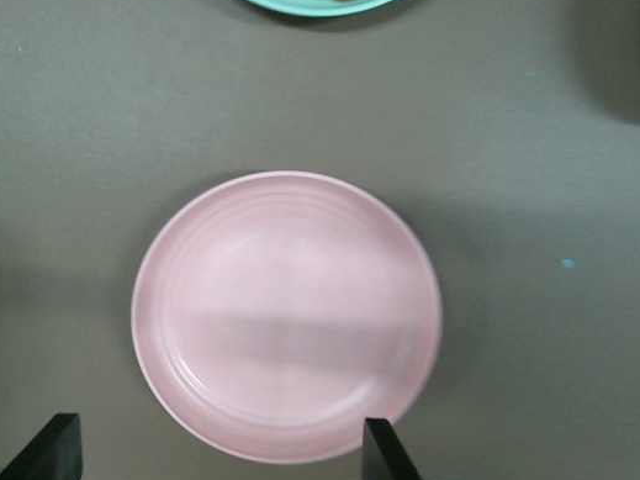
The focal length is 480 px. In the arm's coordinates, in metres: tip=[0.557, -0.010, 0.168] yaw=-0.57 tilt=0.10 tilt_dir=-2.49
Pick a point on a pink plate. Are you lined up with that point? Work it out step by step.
Pink plate: at (286, 306)
Where the gripper would land: (245, 310)
Offset right in the picture ≈ 0.027 m
Offset up in the picture ≈ 0.002 m
Picture right, in the arm's axes = (cos(yaw), sin(yaw)) = (cos(-0.57), sin(-0.57)) = (0.842, -0.540)
Picture up, in the arm's axes = (-sin(yaw), cos(yaw)) = (0.540, 0.842)
Move = offset right · picture right + offset up · picture up = 0.027 · (0.842, -0.540) + 0.002 · (0.540, 0.842) = (0.024, -0.013) m
New position = tip + move = (0.557, -0.010) + (0.024, -0.013) = (0.581, -0.023) m
Distance to move = √(0.024² + (-0.013)²) = 0.027 m
Lined up (within 0.02 m)? 0.027 ≥ 0.02, so no
